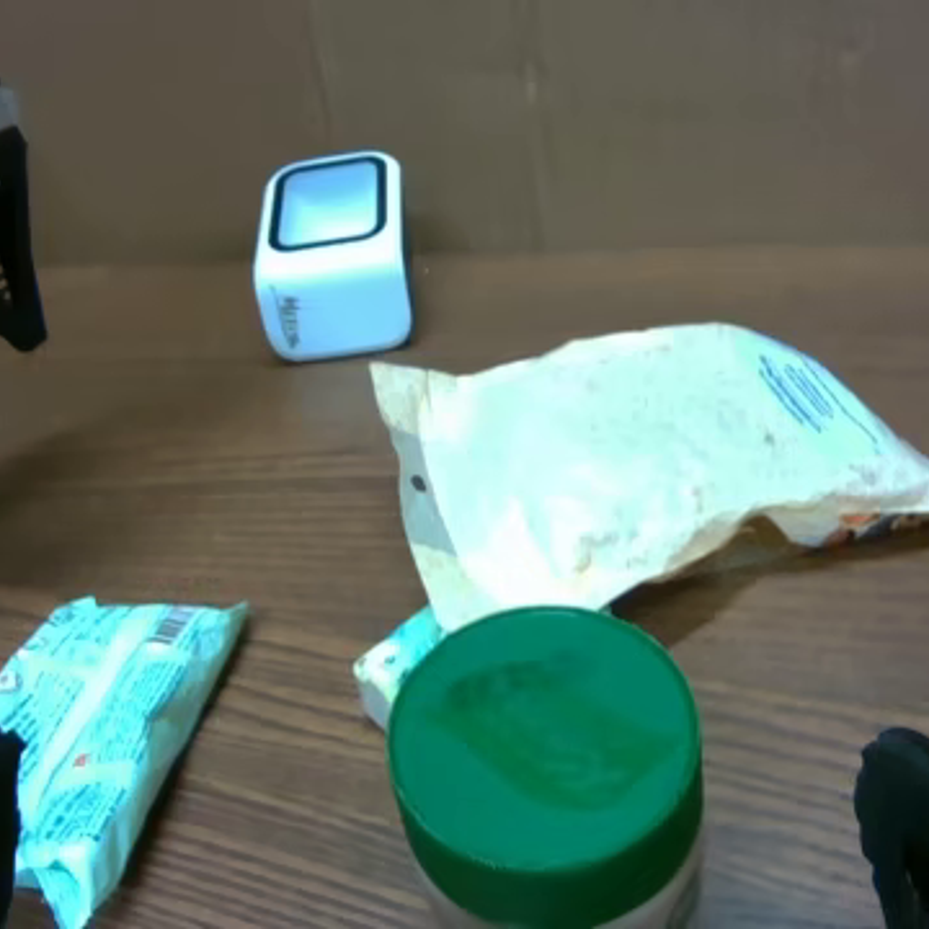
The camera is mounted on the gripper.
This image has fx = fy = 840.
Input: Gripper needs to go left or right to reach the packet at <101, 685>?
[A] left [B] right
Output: A
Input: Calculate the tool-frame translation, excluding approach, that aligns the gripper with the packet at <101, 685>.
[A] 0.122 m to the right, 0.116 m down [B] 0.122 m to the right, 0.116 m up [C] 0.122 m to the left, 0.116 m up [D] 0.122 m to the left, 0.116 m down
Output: D
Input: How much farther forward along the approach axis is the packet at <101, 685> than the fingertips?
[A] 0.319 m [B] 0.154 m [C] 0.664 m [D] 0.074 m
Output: B
